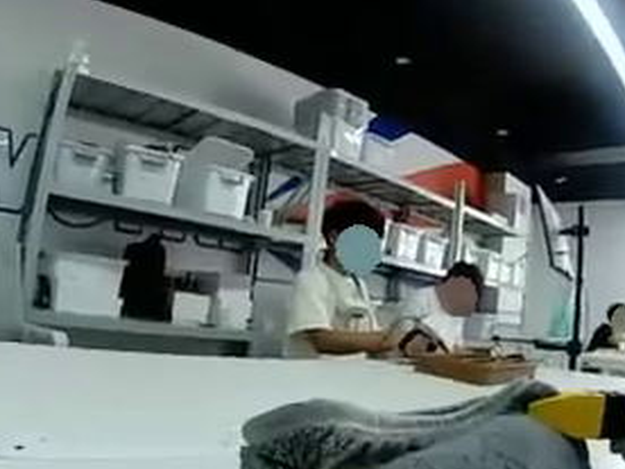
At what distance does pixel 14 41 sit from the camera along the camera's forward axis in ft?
7.212

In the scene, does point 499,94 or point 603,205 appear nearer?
point 499,94

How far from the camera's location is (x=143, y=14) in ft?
9.114

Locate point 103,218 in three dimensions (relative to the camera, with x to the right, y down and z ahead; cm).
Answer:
(-119.9, -10.5, 257.4)

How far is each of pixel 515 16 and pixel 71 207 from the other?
9.824 feet

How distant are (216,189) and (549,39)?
2.550 metres

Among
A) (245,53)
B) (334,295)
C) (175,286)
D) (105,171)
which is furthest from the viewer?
(245,53)

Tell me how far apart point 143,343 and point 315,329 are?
142.0 centimetres

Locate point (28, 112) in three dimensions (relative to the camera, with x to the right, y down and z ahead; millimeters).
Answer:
(-1565, -713, 2278)

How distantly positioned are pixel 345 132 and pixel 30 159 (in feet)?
6.282

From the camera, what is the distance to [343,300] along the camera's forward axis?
5.935ft

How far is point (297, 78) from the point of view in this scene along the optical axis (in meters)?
3.605

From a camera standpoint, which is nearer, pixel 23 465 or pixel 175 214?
pixel 23 465

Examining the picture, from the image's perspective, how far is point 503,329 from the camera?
15.289ft

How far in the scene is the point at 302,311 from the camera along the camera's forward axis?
172.2 cm

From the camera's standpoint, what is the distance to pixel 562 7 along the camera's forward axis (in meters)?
2.583

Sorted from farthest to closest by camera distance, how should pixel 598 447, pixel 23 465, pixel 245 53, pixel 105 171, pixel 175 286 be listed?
pixel 245 53
pixel 175 286
pixel 105 171
pixel 598 447
pixel 23 465

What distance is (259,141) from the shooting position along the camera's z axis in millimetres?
2854

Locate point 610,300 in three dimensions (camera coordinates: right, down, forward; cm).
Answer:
(350.8, 69.7, 480.5)

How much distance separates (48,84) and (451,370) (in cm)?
250.9

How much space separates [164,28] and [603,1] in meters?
2.915

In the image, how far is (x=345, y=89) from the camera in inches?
149.24

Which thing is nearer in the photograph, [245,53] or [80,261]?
[80,261]
